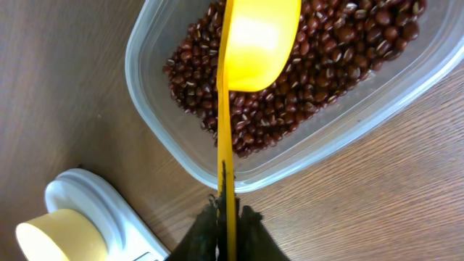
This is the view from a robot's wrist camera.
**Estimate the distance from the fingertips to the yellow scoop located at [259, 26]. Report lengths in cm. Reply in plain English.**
Estimated at 8.9 cm.

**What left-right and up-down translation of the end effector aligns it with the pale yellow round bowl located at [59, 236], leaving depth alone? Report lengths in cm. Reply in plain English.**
19.5 cm left and 14.9 cm down to line up with the pale yellow round bowl located at [59, 236].

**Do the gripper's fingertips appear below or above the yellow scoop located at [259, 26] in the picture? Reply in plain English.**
The gripper's fingertips appear below the yellow scoop located at [259, 26] in the picture.

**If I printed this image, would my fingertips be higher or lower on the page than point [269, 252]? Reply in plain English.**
The fingertips are higher in the image.

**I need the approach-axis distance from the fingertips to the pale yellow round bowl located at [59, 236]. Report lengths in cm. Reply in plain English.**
I'd say 11.7 cm.

